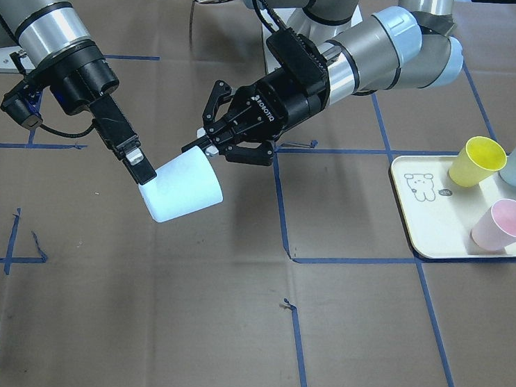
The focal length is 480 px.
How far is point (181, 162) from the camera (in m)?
0.573
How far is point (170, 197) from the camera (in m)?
0.563
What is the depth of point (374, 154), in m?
0.990
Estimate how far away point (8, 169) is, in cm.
93.5
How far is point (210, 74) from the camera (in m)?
1.078
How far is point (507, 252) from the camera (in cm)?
88.7
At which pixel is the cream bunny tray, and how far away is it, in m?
(441, 216), 0.919 m
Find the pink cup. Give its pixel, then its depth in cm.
(507, 221), 88.1 cm
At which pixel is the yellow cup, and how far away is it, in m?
(480, 156), 0.944 m
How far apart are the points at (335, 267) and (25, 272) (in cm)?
54.4
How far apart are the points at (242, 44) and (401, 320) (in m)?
0.673
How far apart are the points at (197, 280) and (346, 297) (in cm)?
25.8
